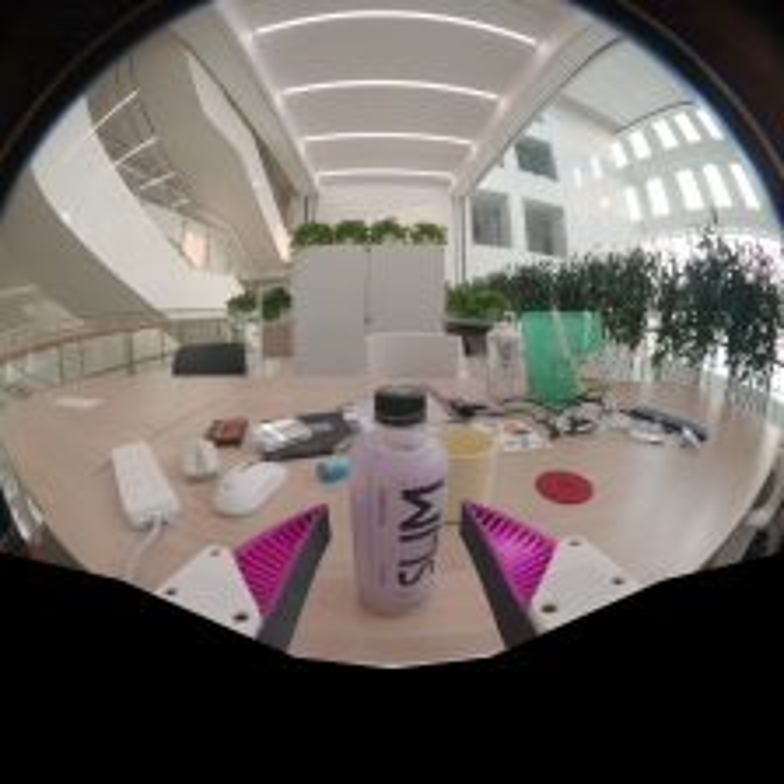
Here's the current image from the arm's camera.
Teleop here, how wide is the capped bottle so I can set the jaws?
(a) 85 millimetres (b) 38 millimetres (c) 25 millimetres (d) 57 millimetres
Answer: d
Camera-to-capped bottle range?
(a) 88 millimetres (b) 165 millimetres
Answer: b
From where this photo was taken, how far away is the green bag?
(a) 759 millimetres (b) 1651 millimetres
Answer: a
